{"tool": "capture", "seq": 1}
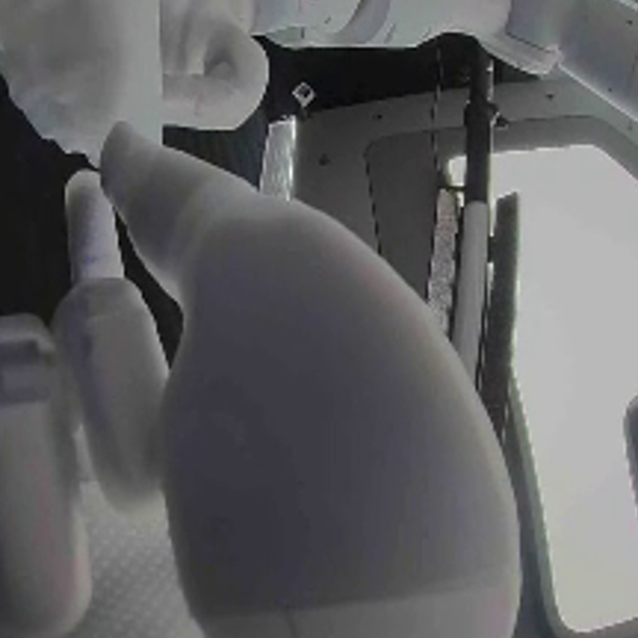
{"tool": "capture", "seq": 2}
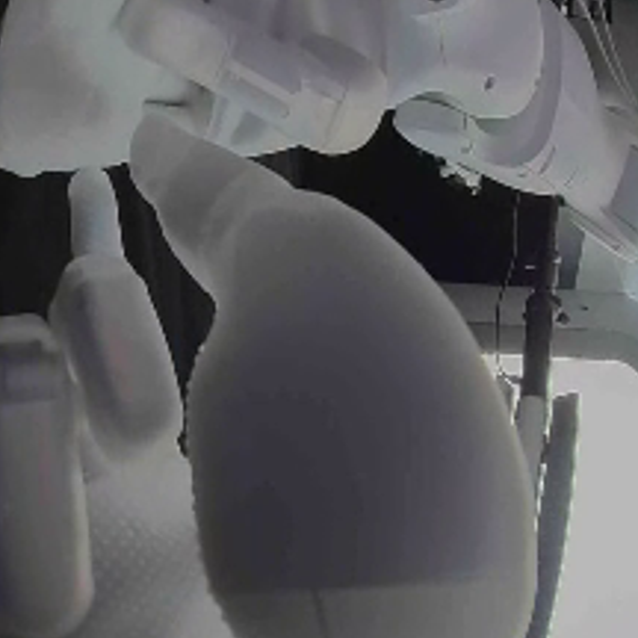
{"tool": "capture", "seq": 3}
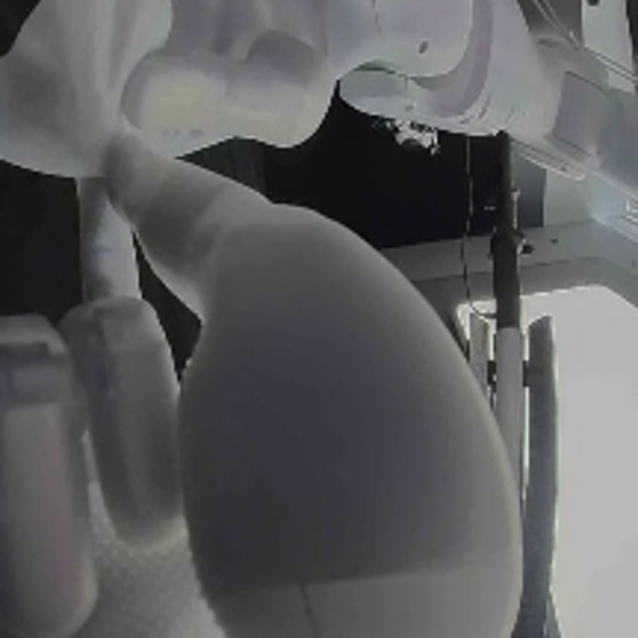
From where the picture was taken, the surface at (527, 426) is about 1.8 feet away.
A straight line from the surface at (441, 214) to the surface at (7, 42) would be 9.3 feet long.
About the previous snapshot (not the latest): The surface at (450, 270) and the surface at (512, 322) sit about 2.0 feet from each other.
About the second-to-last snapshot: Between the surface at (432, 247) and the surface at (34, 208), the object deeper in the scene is the surface at (432, 247).
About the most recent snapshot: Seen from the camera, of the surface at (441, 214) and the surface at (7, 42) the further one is the surface at (441, 214).
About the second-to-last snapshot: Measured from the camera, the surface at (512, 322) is 8.2 feet away.
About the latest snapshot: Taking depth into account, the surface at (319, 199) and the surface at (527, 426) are 8.6 feet apart.
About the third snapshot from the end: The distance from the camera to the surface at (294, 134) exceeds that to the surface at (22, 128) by 7.6 feet.
